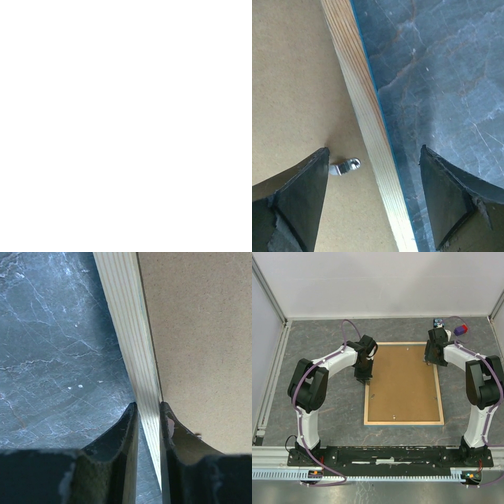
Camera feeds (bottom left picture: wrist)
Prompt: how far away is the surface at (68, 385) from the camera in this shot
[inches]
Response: Approximately 6.1 inches.

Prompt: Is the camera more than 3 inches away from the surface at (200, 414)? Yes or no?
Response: Yes.

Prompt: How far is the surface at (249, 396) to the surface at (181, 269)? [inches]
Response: Approximately 4.2 inches.

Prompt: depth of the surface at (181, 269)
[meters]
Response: Approximately 0.105 meters.

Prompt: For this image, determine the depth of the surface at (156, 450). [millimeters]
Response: Approximately 177 millimeters.

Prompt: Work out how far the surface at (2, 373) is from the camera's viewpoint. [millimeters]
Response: Approximately 147 millimeters.

